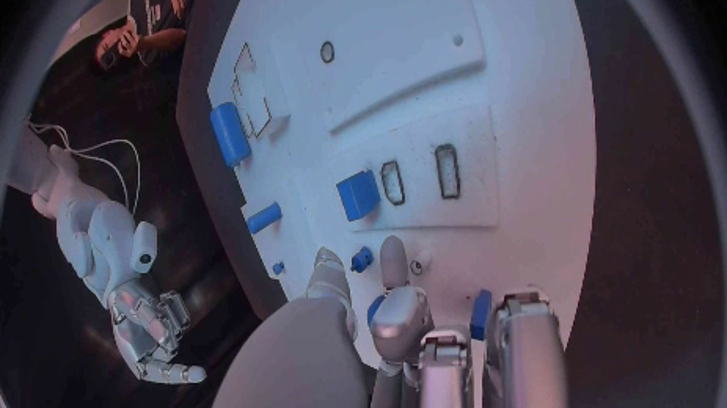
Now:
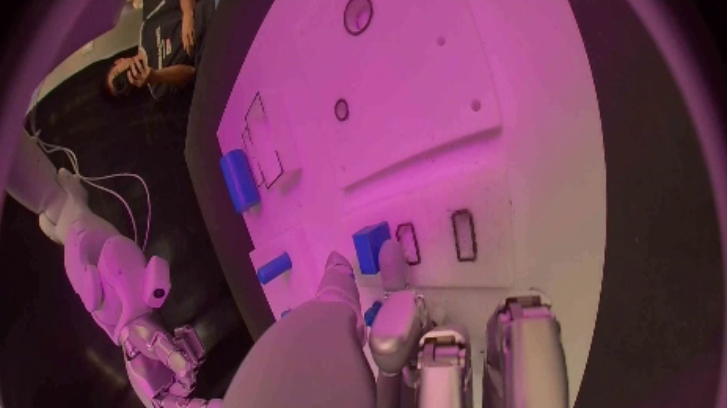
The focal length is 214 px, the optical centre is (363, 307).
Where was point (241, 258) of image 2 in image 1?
[232, 213]
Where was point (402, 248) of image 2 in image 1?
[387, 189]
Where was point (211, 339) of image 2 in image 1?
[208, 305]
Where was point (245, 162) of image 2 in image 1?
[235, 114]
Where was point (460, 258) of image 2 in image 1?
[444, 195]
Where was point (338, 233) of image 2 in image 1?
[325, 177]
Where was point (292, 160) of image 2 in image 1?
[280, 107]
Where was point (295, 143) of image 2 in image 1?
[284, 90]
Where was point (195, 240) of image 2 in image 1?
[189, 203]
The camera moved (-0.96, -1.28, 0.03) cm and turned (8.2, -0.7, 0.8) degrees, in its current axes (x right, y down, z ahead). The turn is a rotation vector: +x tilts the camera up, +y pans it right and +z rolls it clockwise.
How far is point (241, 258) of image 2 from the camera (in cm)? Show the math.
Match in image 1: (232, 213)
Lens distortion: too large to triangulate
Depth ≈ 38.3 cm
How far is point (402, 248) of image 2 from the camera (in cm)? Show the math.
Match in image 1: (387, 189)
Lens distortion: too large to triangulate
Depth ≈ 13.7 cm
